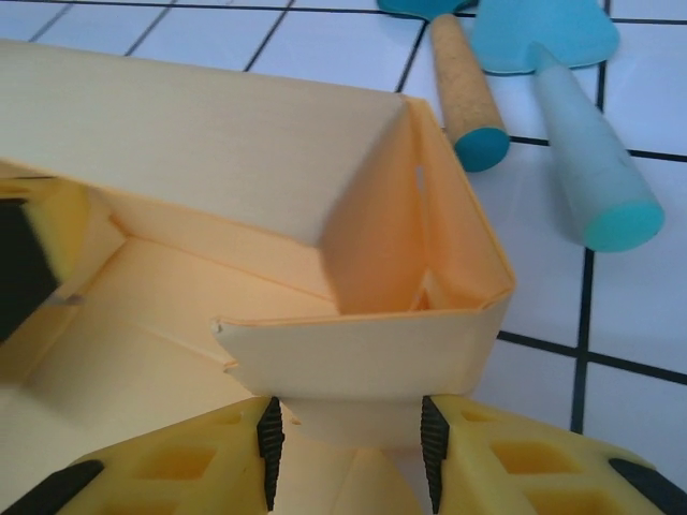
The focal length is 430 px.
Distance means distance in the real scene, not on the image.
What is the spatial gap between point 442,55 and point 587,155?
0.318 ft

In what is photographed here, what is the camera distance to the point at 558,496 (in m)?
0.06

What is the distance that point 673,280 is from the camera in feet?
0.51

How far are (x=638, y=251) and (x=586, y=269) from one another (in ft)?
0.07

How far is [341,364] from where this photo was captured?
84 mm

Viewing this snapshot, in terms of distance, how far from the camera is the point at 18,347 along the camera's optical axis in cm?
18.3

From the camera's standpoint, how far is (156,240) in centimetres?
19.7

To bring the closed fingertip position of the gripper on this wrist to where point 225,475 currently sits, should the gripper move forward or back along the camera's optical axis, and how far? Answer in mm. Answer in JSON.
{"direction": "back", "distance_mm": 33}

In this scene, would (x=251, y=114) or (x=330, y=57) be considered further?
(x=330, y=57)

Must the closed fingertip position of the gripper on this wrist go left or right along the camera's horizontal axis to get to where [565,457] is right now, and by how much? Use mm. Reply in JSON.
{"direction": "right", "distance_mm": 31}

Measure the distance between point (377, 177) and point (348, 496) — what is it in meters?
0.10

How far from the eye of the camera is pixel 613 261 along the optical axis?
0.16m

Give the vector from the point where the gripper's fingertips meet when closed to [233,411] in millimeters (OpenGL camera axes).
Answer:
(-23, 6, 12)

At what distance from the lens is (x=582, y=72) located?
21.6 centimetres

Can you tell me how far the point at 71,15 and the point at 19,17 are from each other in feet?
0.17

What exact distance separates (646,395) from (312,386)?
117 mm

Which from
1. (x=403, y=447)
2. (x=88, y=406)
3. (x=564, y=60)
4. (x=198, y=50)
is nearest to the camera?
(x=403, y=447)

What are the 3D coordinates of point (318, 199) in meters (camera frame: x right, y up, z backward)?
(-0.005, 0.013, -0.088)

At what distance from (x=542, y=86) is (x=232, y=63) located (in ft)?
0.61

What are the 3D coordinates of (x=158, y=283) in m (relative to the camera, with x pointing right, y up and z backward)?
(-0.083, -0.010, -0.189)

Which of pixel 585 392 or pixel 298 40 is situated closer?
pixel 585 392

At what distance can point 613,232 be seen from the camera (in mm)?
143

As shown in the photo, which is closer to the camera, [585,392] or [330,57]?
[585,392]

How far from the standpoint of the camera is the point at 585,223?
146 millimetres

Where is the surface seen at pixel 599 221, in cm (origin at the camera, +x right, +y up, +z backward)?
(8.7, 1.4, -14.2)

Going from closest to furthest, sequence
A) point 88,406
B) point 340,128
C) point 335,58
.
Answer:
point 340,128
point 88,406
point 335,58

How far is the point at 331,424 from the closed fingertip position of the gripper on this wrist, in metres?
0.03
